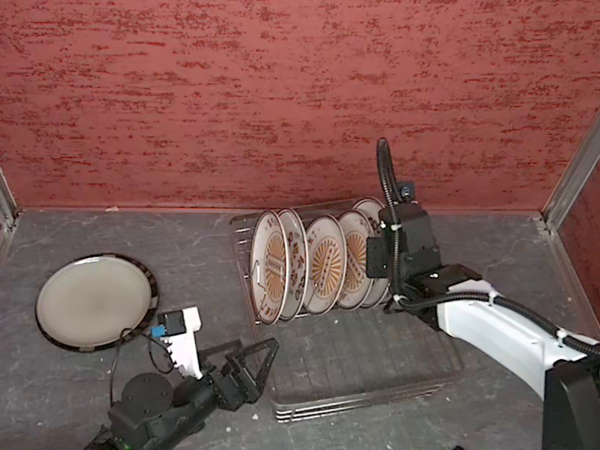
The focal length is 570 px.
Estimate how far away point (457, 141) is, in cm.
114.1
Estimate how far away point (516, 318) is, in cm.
59.9
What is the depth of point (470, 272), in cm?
69.9
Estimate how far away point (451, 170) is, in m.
1.198
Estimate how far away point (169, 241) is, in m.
1.204
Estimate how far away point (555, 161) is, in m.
1.190
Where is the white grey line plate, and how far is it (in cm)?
(91, 301), 106.3 cm
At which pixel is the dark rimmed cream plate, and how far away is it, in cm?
(91, 302), 106.2 cm
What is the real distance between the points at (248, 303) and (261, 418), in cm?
22.2
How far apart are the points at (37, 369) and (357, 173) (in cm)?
73.3
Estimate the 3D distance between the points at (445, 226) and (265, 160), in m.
0.417
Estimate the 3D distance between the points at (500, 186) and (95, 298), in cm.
87.6
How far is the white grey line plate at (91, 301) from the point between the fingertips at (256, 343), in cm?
40.8
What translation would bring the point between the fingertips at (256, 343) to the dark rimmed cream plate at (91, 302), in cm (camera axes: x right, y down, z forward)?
-30.6, -4.0, 26.5
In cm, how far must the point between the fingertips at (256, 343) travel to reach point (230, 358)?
10.3
